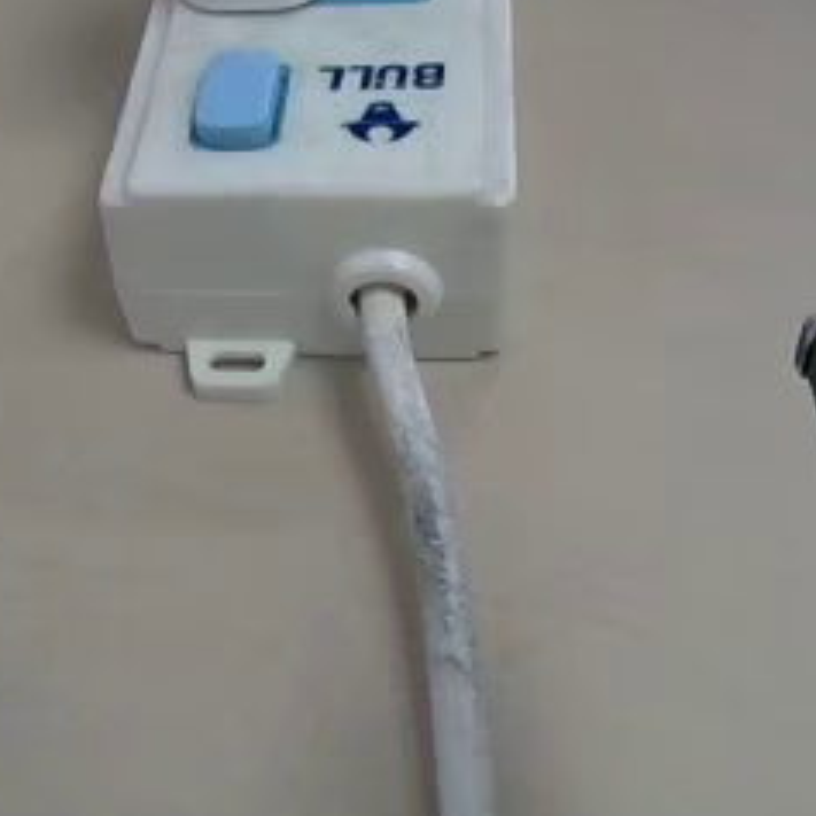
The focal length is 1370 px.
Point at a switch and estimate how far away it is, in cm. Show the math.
Pixel: (242, 87)
Opposite edges: (194, 99), (284, 99)
Apparent span = 284 - 194 = 90 px
Actual span ≈ 1.2 cm
Depth = focal length · actual span / apparent span = 1370 · 1.2 / 90 = 18.3 cm
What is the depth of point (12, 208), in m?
0.224
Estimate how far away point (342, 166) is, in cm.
17.7
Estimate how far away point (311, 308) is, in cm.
18.9
